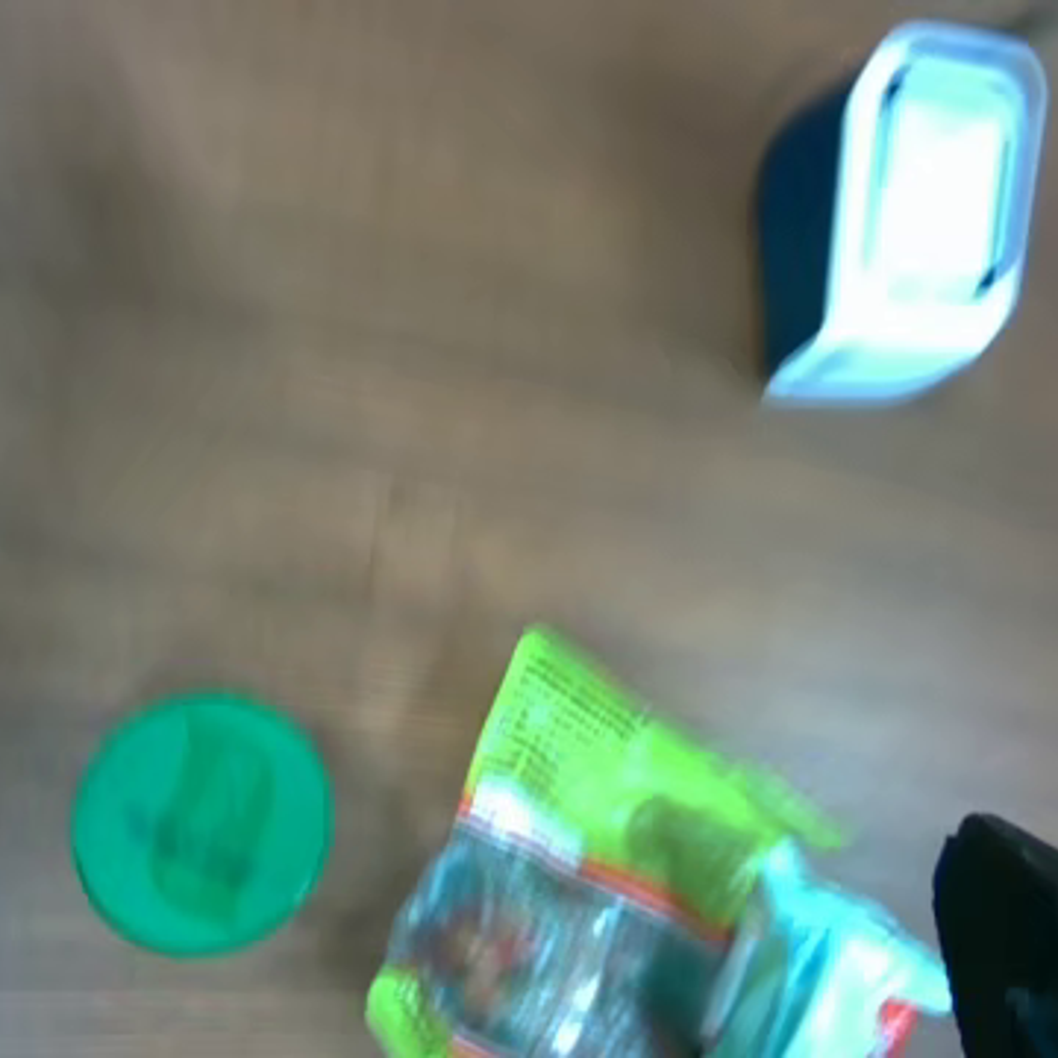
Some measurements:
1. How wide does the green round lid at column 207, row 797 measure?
About 0.064 m
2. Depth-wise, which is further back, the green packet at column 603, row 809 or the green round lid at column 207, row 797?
The green packet
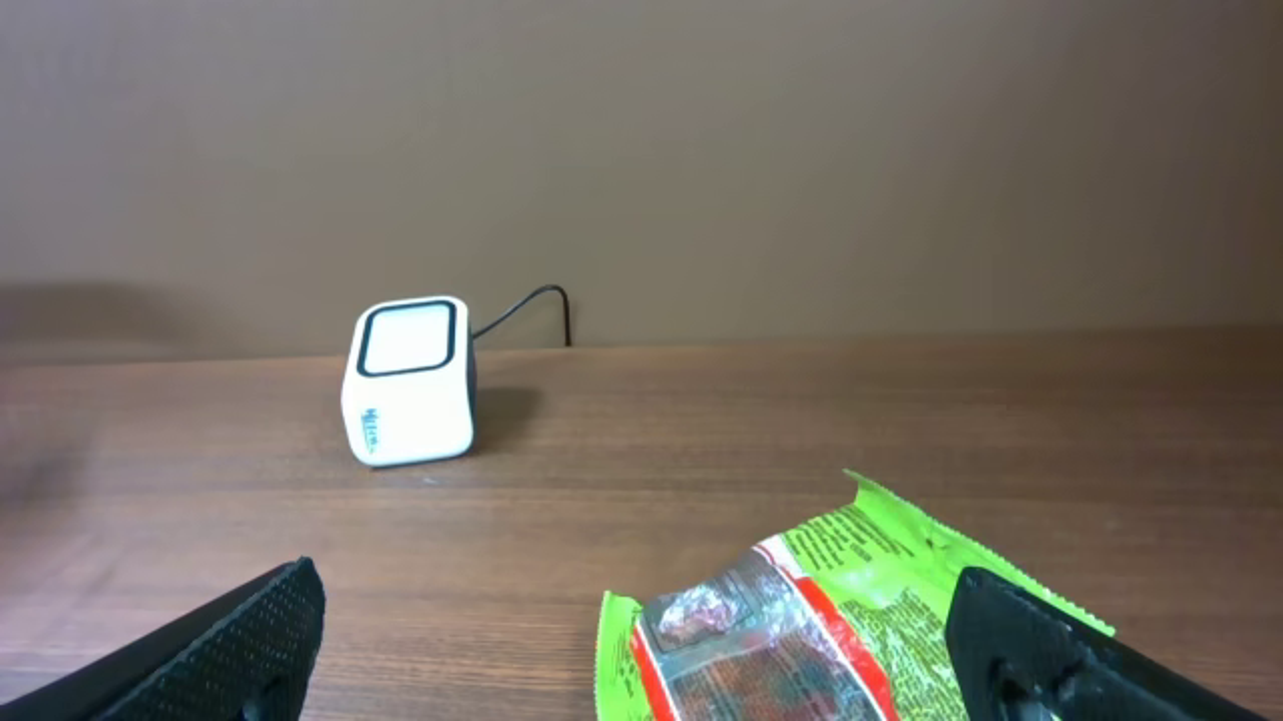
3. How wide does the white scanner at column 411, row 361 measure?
About 0.091 m
